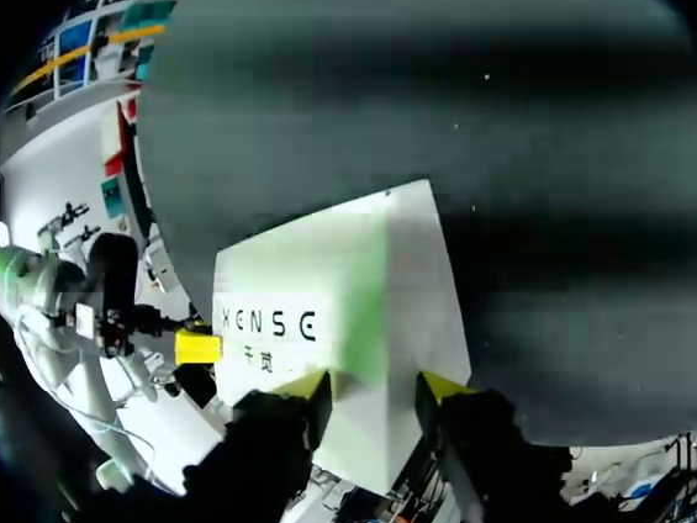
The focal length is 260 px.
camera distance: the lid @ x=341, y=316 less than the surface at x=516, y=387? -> yes
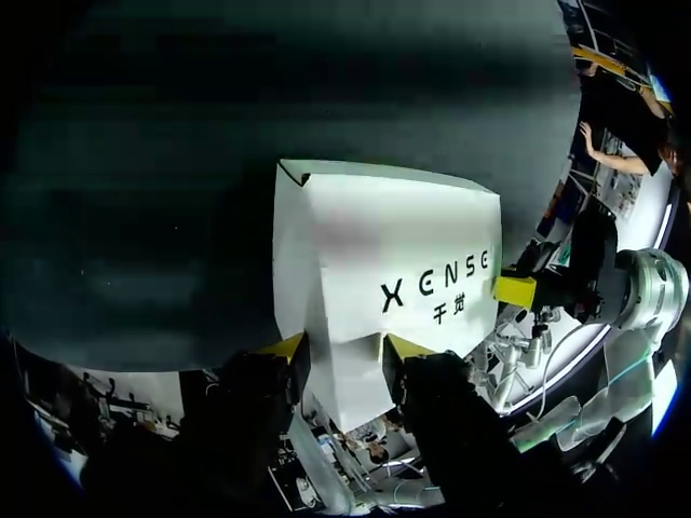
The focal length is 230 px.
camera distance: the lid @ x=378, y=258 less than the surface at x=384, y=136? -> yes
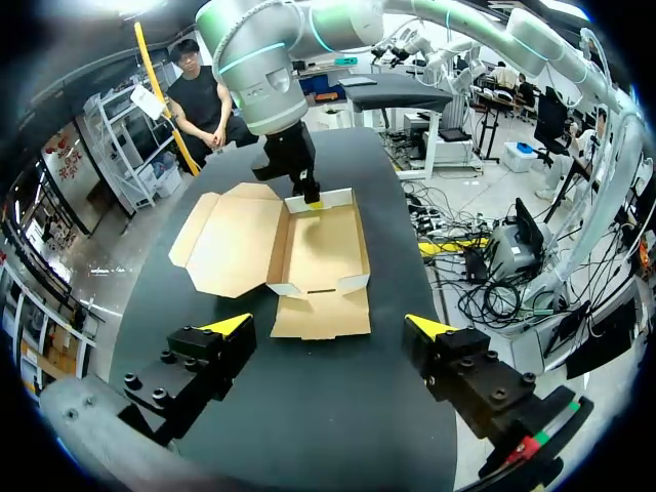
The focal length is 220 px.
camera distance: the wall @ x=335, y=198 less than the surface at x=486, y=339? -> no
